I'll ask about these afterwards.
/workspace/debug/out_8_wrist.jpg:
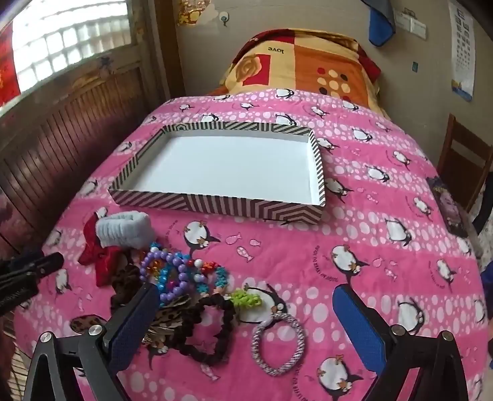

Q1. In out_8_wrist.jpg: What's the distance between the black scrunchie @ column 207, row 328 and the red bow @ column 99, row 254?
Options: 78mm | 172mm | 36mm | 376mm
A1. 172mm

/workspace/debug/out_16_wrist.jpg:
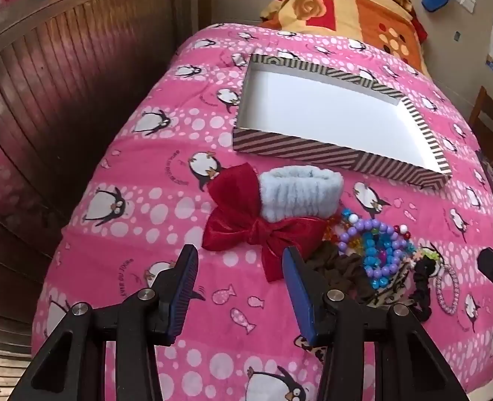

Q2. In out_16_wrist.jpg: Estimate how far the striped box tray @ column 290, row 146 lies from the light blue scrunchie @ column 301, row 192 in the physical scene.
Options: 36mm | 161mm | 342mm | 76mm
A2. 76mm

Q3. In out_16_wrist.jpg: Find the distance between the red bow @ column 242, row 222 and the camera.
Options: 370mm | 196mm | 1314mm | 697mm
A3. 196mm

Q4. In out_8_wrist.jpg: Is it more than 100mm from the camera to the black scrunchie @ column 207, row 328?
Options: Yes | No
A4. Yes

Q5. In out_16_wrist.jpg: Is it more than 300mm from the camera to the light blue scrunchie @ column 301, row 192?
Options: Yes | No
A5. No

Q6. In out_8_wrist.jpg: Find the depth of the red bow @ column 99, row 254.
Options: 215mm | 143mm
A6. 215mm

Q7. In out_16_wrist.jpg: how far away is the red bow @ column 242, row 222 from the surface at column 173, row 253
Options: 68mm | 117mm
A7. 68mm

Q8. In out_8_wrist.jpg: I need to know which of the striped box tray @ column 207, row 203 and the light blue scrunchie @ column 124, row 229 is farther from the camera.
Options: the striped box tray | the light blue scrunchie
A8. the striped box tray

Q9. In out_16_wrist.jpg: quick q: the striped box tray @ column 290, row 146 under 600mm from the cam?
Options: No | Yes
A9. Yes

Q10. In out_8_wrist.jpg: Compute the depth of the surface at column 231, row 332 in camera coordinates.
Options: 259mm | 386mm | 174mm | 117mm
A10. 174mm

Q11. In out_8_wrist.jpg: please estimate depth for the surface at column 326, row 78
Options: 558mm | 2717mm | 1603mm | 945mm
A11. 558mm

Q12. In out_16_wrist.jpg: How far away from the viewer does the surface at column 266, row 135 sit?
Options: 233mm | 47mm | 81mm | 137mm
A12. 233mm

